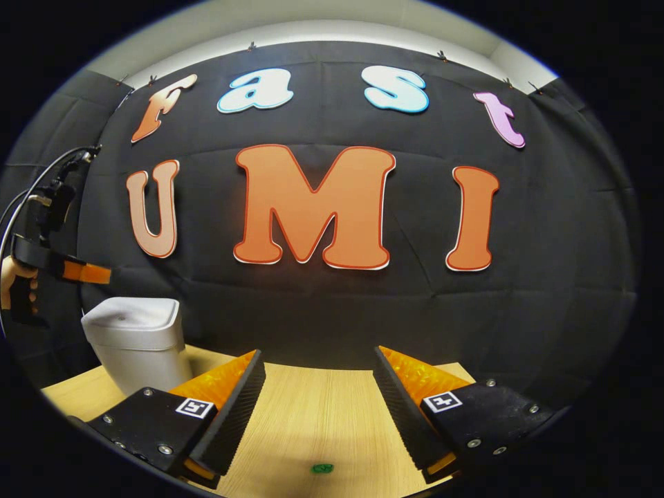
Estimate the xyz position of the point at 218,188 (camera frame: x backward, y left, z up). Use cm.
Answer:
(-45.8, 26.3, 16.4)

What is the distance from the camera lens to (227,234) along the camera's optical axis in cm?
47.6

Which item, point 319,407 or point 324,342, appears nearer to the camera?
point 319,407

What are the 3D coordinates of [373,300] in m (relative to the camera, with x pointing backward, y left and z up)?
(-0.491, -0.095, -0.132)

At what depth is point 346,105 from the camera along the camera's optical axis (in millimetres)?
421

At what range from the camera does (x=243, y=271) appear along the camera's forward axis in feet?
1.61

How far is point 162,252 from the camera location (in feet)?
1.53

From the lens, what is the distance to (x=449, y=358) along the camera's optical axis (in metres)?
0.52

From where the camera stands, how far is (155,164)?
427mm

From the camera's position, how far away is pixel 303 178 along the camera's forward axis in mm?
442

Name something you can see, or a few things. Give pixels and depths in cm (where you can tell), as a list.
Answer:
- white desktop garbage bin [135, 340]: 22.6 cm
- wooden table [309, 422]: 32.2 cm
- cable [29, 197]

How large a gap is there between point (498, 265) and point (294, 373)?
632 mm

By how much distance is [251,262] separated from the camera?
48.0 cm

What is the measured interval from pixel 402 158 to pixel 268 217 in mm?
329

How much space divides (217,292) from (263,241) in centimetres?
20.7

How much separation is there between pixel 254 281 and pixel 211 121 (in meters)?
0.49
